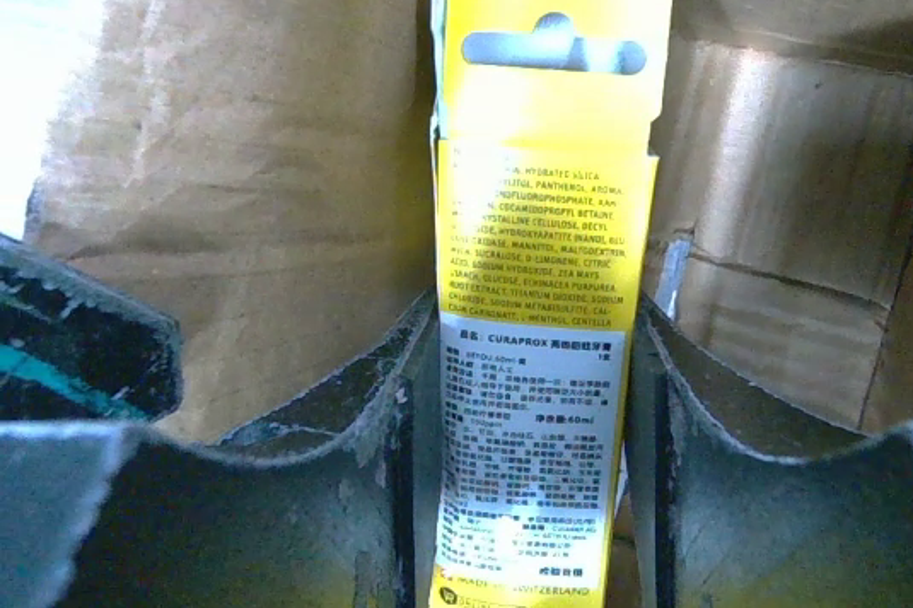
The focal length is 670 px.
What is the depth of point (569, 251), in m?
0.11
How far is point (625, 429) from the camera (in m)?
0.12
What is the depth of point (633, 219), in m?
0.11
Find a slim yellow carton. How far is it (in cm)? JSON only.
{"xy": [555, 46], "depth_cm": 10.7}
